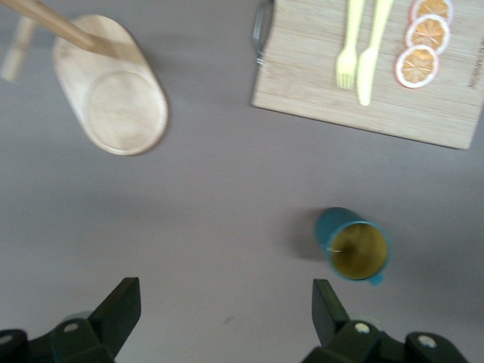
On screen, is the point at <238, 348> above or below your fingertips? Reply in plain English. The point at <238, 348> appears below the fingertips in the image.
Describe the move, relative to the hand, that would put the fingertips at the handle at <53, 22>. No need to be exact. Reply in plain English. 22 centimeters to the left, 24 centimeters up and 21 centimeters forward in the gripper frame.
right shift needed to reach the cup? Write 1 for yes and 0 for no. 1
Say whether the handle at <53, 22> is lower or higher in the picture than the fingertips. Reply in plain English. The handle at <53, 22> is higher in the picture.
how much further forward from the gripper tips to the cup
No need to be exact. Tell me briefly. 29 centimeters or so.
